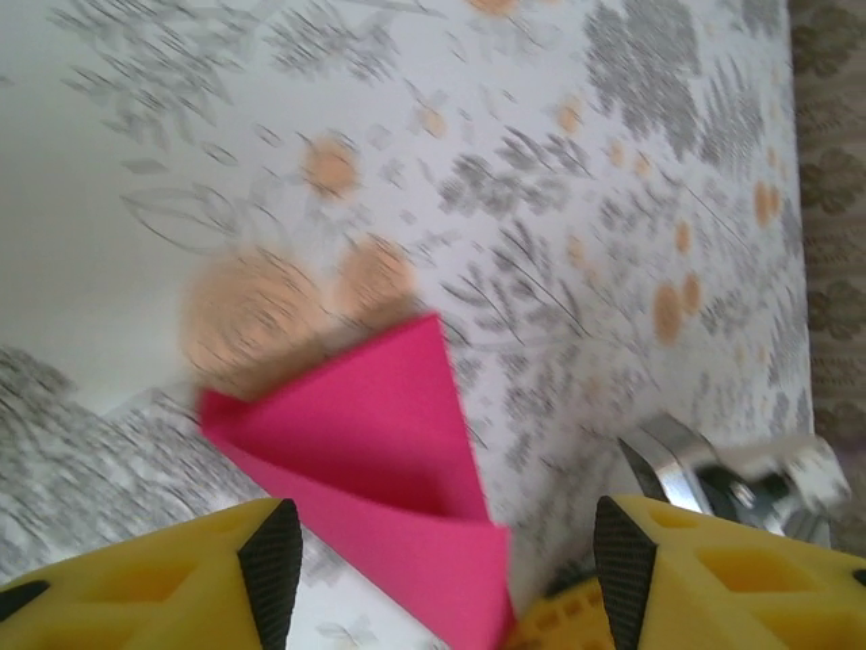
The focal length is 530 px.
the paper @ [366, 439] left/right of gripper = left
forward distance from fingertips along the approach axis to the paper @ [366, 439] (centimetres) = 6.0
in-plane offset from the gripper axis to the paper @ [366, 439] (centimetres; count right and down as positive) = [-2.4, 2.9]
